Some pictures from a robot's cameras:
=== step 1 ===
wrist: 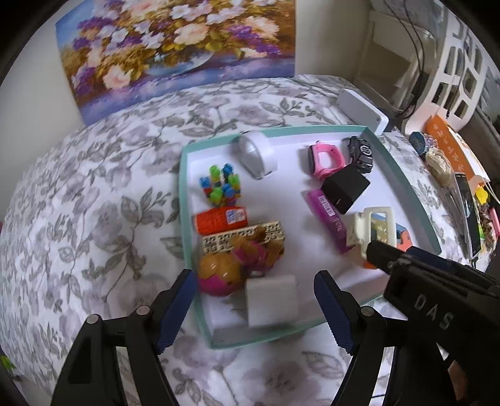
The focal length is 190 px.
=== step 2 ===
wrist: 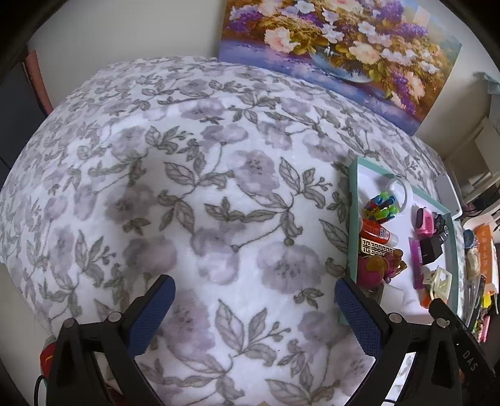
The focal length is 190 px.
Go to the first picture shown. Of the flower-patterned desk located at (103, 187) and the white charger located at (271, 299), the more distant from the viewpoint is the flower-patterned desk.
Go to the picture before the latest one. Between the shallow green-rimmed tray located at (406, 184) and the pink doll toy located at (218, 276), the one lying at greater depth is the shallow green-rimmed tray.
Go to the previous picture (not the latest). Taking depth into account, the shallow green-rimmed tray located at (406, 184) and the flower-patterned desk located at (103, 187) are 45.8 centimeters apart.
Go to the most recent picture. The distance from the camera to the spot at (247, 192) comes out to 22.8 centimeters.
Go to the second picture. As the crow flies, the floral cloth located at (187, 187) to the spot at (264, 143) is 12.7 centimeters.
